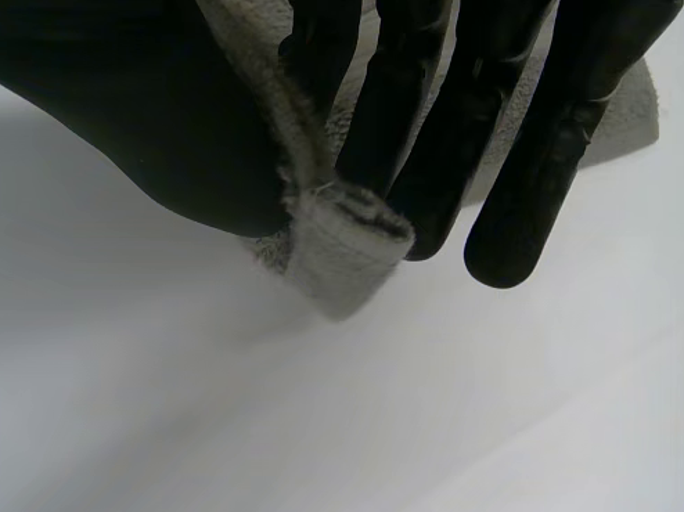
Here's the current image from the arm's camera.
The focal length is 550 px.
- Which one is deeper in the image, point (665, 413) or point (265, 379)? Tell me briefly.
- Of point (265, 379) and point (665, 413), the one sitting further away is point (665, 413).
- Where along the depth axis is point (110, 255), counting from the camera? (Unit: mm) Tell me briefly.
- From where the picture was taken, point (110, 255) is about 194 mm away.
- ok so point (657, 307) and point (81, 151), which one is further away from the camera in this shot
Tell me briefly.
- In this photo, of point (657, 307) and point (81, 151), the more distant one is point (657, 307).
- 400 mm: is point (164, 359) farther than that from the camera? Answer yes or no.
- no
